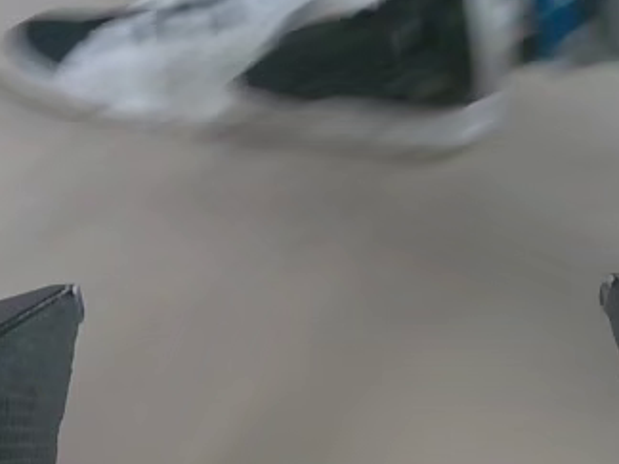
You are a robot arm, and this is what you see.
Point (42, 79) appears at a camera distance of 0.419 m.
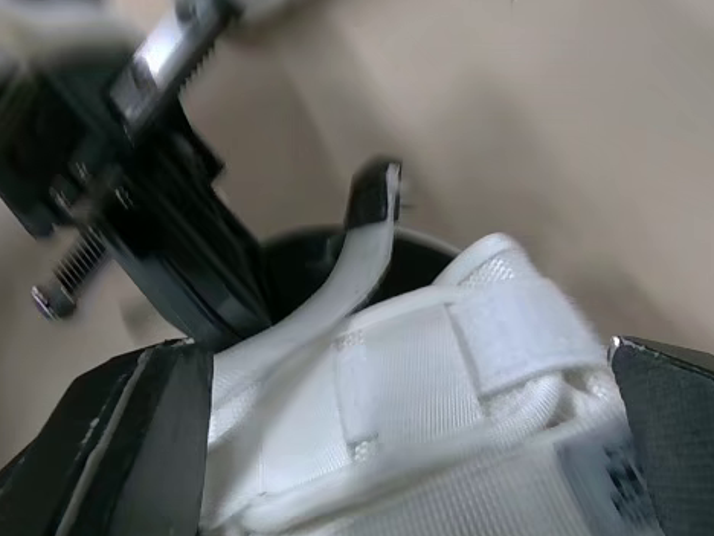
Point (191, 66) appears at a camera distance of 0.146 m.
